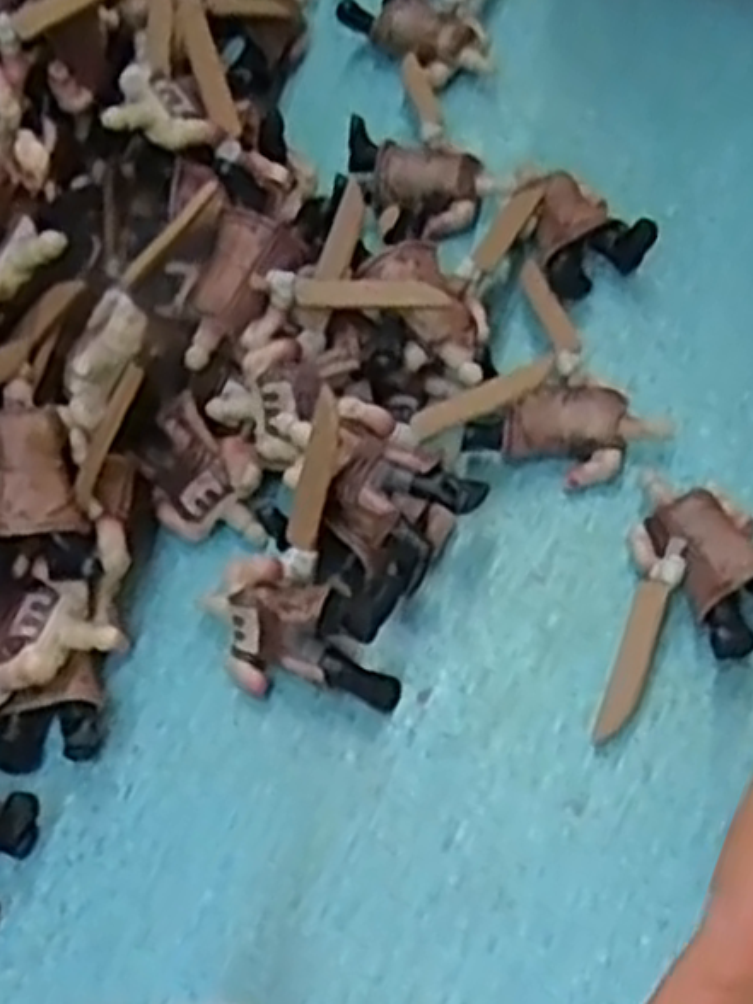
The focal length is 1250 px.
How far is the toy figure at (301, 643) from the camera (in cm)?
33.8
